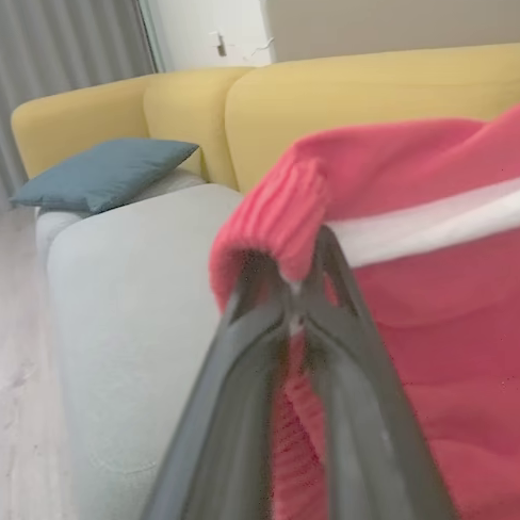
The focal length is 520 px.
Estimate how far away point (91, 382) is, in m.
0.744
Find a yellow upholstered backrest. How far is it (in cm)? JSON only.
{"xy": [299, 98], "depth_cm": 119.2}
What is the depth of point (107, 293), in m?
0.987
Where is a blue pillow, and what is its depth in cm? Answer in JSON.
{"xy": [92, 183], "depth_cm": 161.3}
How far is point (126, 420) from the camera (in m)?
0.646
